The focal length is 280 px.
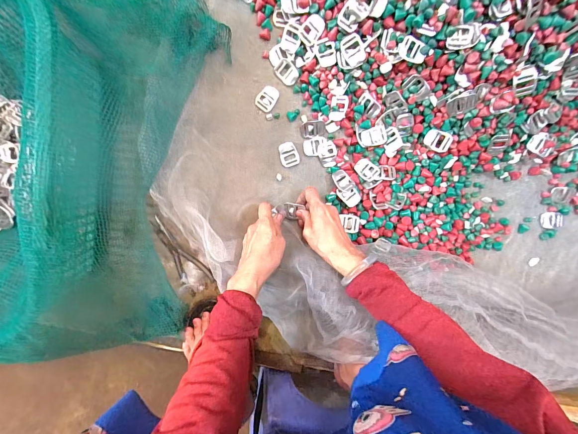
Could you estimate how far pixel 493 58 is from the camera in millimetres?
379

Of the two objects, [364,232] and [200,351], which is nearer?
[200,351]

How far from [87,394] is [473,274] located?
35.22 inches

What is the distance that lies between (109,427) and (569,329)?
0.601 meters

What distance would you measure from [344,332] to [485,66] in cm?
41.5

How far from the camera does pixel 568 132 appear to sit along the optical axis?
44.0cm

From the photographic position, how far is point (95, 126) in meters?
0.441

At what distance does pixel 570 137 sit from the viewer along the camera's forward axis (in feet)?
1.453

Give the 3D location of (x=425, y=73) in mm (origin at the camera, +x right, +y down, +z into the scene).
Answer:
(199, -208, 404)

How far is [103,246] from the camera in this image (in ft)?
1.551

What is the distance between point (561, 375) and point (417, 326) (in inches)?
8.86

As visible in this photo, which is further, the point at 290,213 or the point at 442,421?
the point at 290,213

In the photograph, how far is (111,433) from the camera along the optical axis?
0.308 m

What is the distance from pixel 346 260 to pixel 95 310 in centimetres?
42.0

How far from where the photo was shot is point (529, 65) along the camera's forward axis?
37.5cm

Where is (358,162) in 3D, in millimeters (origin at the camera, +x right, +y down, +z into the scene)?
(116, -90, 459)

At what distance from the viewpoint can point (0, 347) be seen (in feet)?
1.103

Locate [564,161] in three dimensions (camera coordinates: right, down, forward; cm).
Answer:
(45.0, -9.1, 45.3)

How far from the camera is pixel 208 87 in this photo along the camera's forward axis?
0.432m

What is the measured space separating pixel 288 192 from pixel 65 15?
391mm

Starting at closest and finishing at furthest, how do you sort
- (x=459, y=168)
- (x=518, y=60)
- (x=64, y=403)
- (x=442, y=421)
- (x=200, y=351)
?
(x=442, y=421) < (x=200, y=351) < (x=518, y=60) < (x=459, y=168) < (x=64, y=403)

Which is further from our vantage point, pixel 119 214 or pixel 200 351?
pixel 119 214

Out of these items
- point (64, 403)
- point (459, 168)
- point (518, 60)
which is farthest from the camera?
point (64, 403)
